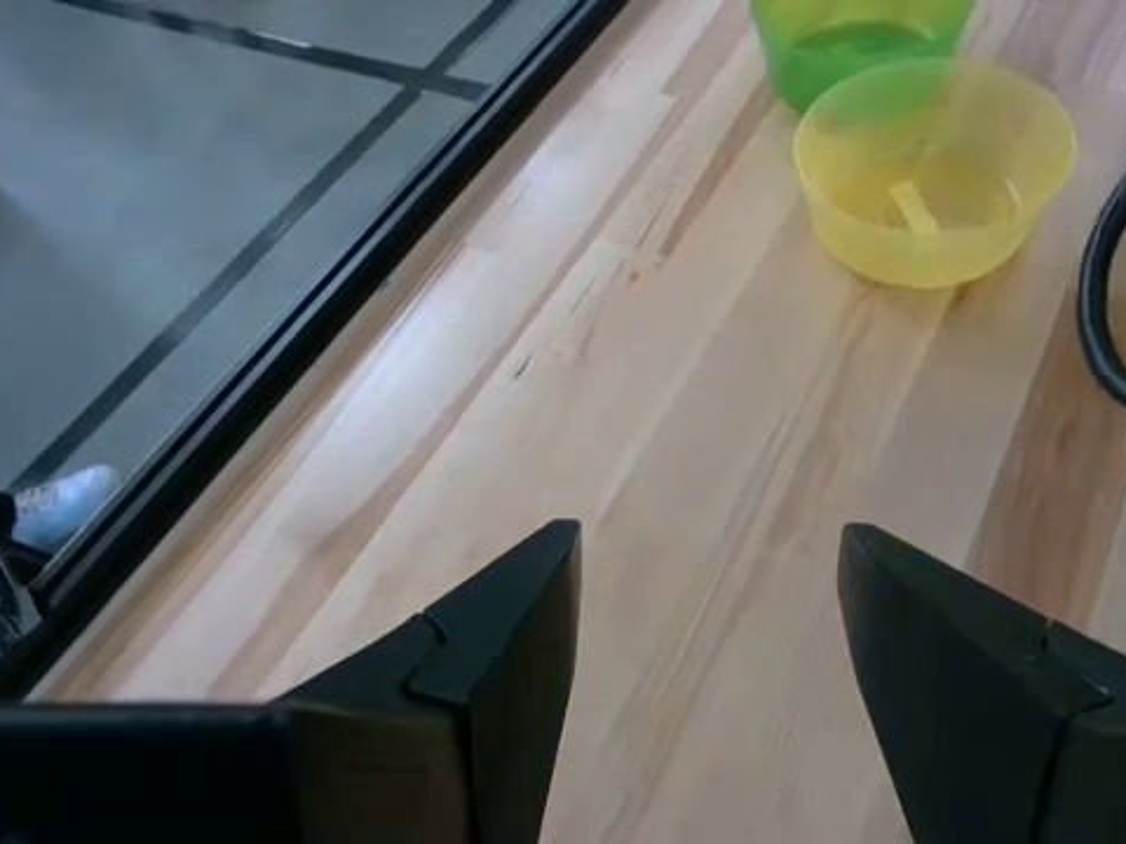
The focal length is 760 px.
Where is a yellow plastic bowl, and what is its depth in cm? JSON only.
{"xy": [934, 139], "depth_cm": 37.9}
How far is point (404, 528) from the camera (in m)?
0.34
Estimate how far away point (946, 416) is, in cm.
31.5
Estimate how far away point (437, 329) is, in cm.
39.0
